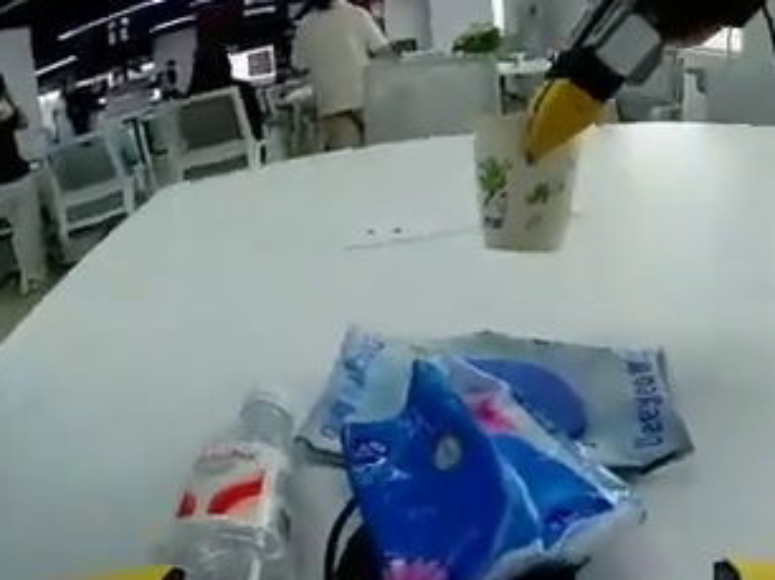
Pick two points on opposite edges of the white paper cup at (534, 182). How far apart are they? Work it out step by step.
True size ~ 5.6 cm
Edge pixels: (477, 182), (573, 182)
Size in pixels = 573 - 477 = 96 px
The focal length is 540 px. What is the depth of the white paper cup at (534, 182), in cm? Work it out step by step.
Depth = focal length * true size / size in pixels = 540 * 5.6 / 96 = 31.5 cm
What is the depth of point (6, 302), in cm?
269.1
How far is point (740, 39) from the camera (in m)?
2.568
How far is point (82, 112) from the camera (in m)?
2.231
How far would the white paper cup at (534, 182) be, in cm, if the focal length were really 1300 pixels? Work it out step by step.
Depth = focal length * true size / size in pixels = 1300 * 5.6 / 96 = 75.8 cm
